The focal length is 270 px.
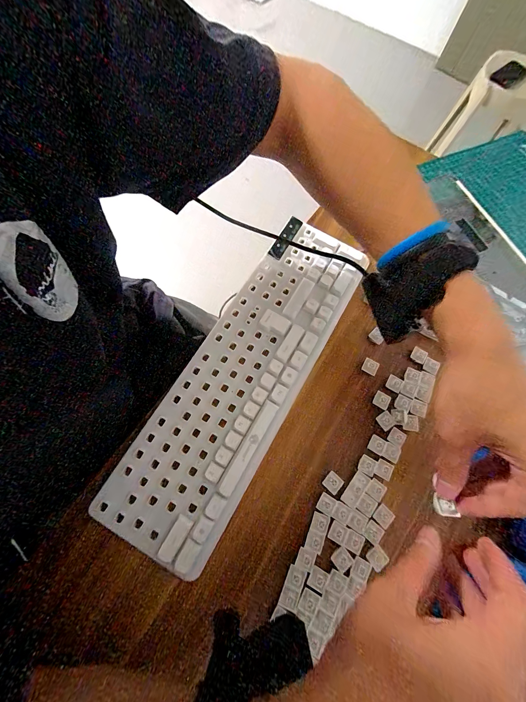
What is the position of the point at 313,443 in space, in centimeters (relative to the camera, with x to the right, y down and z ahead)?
(5.6, 10.2, 29.6)

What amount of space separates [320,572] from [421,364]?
0.249 meters

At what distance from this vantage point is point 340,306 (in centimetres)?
33.3

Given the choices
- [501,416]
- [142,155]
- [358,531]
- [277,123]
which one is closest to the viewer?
[501,416]

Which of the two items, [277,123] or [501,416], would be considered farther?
[277,123]

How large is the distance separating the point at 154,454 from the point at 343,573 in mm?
221

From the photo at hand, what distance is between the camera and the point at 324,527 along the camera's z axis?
26.9cm

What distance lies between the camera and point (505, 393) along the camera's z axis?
188mm

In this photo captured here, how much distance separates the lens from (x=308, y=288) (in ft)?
1.113

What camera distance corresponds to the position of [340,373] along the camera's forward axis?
321 millimetres

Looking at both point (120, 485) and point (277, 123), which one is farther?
point (120, 485)

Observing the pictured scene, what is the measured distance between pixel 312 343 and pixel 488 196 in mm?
382

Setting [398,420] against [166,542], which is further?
[398,420]

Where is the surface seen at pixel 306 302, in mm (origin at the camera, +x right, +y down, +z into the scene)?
(54, -61, 332)

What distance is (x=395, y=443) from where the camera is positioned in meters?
0.295

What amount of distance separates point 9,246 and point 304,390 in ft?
0.934

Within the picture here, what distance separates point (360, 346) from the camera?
331 mm

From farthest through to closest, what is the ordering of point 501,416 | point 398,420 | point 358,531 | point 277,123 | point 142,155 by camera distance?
point 398,420, point 358,531, point 142,155, point 277,123, point 501,416

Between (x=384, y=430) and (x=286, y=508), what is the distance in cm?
13.7

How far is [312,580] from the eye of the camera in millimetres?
256

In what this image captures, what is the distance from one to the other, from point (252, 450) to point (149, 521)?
4.72 inches

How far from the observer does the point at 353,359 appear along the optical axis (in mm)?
327

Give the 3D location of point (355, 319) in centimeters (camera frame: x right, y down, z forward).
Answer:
(11.6, -4.0, 33.5)
